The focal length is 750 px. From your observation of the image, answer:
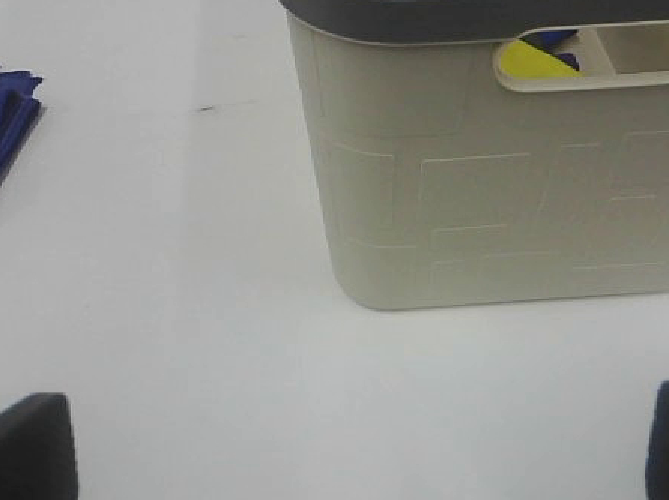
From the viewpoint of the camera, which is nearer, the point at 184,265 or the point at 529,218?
the point at 529,218

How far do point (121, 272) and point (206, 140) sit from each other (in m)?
0.122

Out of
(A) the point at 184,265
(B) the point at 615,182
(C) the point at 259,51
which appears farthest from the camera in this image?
(C) the point at 259,51

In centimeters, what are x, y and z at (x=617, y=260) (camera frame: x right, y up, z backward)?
(15.0, -0.6, -39.8)

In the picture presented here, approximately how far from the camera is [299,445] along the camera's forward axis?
386 mm

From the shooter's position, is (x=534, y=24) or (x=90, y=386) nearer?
(x=534, y=24)

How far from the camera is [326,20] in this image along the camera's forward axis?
0.854 ft

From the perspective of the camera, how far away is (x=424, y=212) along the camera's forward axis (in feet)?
1.154

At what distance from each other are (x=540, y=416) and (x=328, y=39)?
23.1cm

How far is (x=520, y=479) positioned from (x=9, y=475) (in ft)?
1.029

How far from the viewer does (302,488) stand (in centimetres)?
37.2

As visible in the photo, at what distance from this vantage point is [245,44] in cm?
60.1

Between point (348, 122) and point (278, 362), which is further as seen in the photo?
point (278, 362)

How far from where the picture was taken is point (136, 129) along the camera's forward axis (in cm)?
54.1

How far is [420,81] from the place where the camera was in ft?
0.922

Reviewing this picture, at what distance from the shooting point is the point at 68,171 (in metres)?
0.515

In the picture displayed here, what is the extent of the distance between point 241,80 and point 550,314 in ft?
0.962

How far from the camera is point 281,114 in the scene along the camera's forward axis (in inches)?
21.55

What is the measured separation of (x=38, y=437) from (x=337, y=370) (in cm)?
31.0

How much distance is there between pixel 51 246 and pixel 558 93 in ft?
1.069

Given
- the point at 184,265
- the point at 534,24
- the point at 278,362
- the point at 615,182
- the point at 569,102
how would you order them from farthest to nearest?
the point at 184,265
the point at 278,362
the point at 615,182
the point at 569,102
the point at 534,24

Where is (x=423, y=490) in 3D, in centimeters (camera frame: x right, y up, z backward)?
(4.4, -11.8, -36.9)

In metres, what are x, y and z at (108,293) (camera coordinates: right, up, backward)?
(-0.133, -0.026, -0.451)
